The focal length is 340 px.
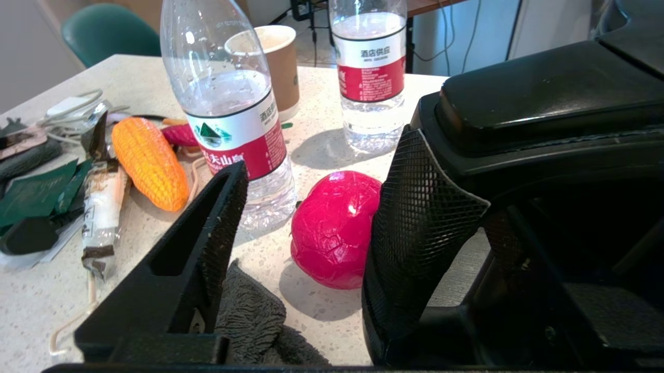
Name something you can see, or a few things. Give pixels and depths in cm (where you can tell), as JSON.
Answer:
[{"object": "paper cup", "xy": [277, 68]}, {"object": "red ball", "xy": [334, 227], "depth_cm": 20.7}, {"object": "grey cloth", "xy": [249, 316], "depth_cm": 21.4}]

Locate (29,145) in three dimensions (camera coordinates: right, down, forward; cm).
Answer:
(-36.7, -5.9, 39.8)

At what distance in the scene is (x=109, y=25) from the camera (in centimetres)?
105.0

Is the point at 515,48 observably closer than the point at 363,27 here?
No

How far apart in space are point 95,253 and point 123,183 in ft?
0.29

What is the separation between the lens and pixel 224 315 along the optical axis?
0.21 metres

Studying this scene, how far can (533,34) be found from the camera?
1.38 metres

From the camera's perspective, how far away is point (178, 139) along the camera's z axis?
0.37 m

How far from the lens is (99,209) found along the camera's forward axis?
0.29 meters

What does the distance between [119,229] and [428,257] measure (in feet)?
0.95

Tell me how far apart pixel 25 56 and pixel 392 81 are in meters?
1.74

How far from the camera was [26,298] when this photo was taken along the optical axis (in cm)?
26.9

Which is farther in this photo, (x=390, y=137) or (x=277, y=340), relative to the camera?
(x=390, y=137)

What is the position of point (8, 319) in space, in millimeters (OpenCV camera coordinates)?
(-252, 97, 257)

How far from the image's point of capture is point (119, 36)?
41.94 inches

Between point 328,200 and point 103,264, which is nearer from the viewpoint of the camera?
point 328,200

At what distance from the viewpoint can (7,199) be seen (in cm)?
33.5

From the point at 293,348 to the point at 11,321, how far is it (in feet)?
0.75
